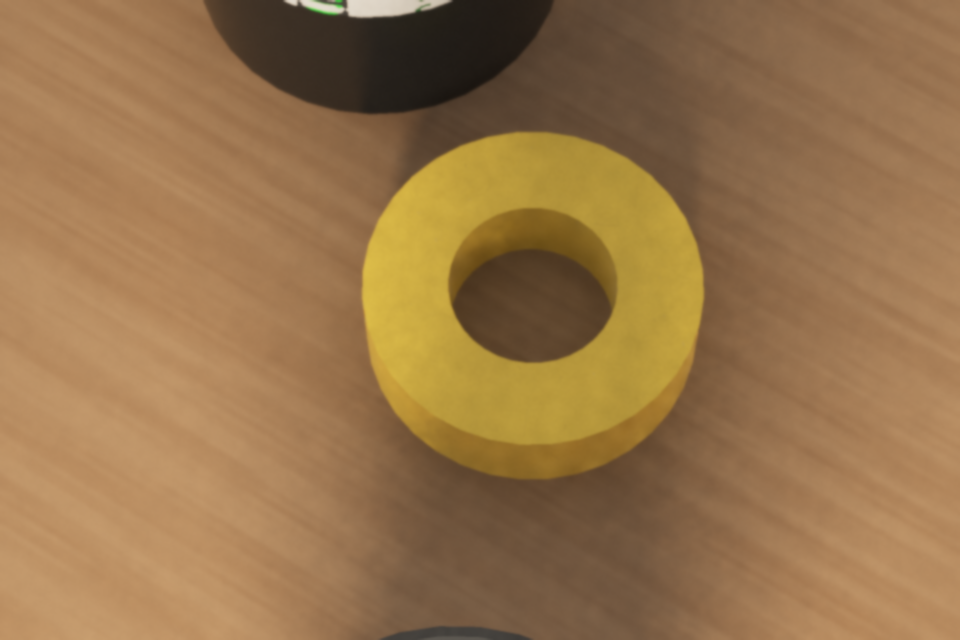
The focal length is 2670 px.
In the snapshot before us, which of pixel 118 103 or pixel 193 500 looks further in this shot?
pixel 118 103

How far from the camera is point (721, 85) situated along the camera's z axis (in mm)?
540

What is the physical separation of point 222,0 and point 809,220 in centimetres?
12.4

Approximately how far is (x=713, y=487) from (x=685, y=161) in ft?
0.226

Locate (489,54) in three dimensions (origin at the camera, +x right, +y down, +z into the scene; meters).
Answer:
(0.002, -0.053, 0.530)

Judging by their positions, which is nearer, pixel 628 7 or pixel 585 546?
pixel 585 546

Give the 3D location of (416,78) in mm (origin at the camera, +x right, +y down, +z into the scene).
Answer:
(-13, -48, 525)

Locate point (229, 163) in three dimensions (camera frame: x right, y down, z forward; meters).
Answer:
(-0.050, -0.031, 0.533)

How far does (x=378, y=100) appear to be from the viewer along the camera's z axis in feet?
1.746

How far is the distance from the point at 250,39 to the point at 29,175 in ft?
0.171

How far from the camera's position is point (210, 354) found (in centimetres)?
51.7

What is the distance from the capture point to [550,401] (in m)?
0.493

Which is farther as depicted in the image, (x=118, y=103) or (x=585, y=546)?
(x=118, y=103)

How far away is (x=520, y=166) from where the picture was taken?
0.512 metres

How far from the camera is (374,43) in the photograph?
511 millimetres

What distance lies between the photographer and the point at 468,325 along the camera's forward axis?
519mm

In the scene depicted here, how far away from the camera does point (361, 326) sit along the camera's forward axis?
51.9cm

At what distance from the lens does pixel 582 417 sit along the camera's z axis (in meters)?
0.491

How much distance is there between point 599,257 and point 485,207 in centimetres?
2.4

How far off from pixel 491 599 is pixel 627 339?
0.055 m

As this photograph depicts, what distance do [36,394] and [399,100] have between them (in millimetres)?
92
